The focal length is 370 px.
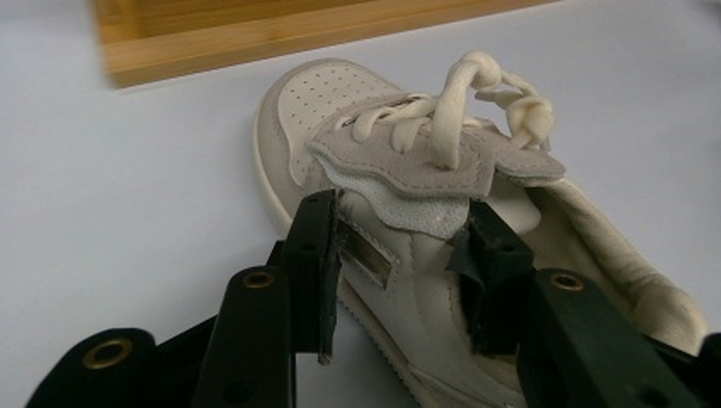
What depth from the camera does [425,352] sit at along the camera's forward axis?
9.9cm

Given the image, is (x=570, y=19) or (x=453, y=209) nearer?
(x=453, y=209)

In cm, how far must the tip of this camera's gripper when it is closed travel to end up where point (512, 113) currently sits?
5.3

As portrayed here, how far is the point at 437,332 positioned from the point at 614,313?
36mm

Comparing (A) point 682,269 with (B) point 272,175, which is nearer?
(B) point 272,175

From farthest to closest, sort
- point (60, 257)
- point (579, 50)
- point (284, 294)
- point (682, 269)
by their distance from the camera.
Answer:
1. point (579, 50)
2. point (682, 269)
3. point (60, 257)
4. point (284, 294)

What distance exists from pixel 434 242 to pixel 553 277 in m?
0.027

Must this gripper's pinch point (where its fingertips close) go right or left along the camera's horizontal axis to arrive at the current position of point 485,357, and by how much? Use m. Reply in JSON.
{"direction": "right", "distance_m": 0.018}

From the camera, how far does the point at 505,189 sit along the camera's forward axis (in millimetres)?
113

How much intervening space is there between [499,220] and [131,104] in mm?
171

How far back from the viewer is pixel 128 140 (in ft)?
0.530

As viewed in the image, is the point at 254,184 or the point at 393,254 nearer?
the point at 393,254

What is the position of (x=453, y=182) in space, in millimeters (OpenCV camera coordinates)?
(23, -5, 93)

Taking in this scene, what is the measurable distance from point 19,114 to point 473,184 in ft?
0.635

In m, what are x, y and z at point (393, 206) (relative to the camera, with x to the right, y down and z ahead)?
(0.008, 0.001, 0.094)

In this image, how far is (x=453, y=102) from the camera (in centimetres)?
9.2

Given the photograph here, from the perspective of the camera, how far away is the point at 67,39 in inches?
7.32

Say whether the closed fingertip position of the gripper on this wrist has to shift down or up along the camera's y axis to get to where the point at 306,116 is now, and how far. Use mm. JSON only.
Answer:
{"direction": "up", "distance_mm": 42}

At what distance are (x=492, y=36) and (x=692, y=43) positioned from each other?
159 millimetres

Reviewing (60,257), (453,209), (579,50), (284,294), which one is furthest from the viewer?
(579,50)

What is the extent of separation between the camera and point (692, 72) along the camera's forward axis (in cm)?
24.8

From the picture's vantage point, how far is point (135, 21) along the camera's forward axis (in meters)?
0.188

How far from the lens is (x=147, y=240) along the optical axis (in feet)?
0.461

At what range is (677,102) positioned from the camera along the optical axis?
22.9 cm

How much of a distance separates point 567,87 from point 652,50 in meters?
0.093

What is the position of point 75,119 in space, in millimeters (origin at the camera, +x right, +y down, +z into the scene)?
(-127, -38, 163)

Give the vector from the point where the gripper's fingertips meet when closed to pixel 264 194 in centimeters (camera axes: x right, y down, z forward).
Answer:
(-4.8, -1.1, 3.2)
